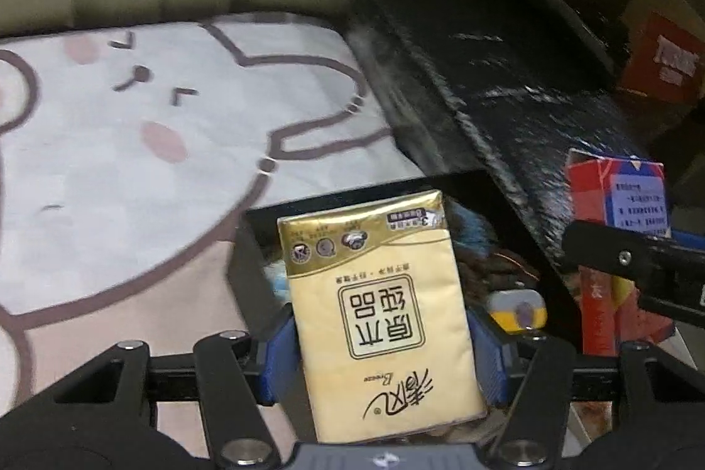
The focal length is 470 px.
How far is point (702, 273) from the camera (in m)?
0.109
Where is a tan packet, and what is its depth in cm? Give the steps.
Pixel: (373, 276)
Edges: (358, 205), (402, 434)
Apparent span = √((402 − 358)² + (434 − 205)²) = 233 px
True span ≈ 7.0 cm
Depth = focal length × true span ÷ apparent span = 470 × 7.0 ÷ 233 = 14.1 cm
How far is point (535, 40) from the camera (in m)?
0.480
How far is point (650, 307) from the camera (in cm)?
12.9
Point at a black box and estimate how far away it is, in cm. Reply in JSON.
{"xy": [474, 191], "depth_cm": 36.0}
